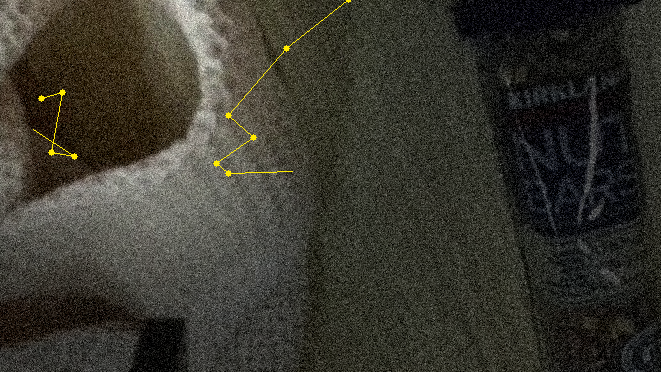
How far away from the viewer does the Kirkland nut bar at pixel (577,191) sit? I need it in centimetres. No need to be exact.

25 cm.

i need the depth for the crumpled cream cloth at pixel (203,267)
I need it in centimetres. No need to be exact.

27 cm.

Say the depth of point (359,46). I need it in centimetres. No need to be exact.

26 cm.

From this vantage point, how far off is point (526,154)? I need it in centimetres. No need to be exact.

25 cm.

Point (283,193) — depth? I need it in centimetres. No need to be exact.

25 cm.

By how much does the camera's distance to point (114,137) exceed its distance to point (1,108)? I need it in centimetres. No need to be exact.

6 cm.

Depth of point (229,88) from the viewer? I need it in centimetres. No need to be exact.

22 cm.

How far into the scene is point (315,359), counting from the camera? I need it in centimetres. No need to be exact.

31 cm.

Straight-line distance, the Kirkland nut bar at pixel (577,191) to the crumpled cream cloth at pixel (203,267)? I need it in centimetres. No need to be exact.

11 cm.

